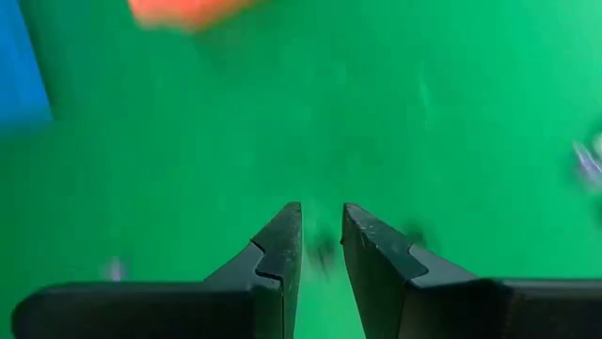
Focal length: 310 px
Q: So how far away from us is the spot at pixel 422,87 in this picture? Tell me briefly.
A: 22 centimeters from the camera.
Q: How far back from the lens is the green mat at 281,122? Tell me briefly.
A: Close to 23 centimeters.
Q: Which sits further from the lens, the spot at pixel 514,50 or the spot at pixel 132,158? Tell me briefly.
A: Farther: the spot at pixel 132,158
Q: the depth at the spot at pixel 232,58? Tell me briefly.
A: Maybe 23 centimeters.
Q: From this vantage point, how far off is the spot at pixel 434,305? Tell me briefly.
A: Estimated at 5 centimeters.
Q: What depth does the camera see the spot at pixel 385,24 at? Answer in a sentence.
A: I'd estimate 22 centimeters.
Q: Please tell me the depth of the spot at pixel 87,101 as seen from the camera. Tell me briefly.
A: Roughly 24 centimeters from the viewpoint.
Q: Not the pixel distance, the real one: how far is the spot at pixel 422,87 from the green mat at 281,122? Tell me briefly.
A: 11 centimeters
